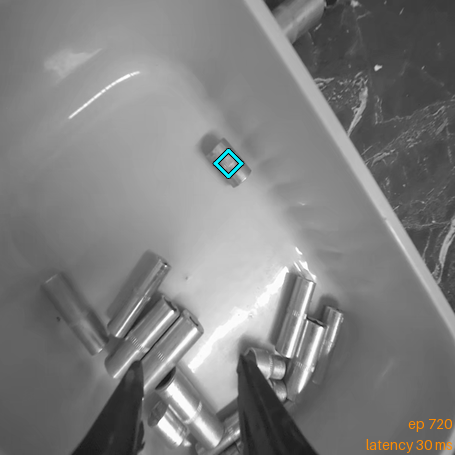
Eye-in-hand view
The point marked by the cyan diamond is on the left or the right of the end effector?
right

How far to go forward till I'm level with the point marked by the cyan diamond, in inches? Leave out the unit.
3.1

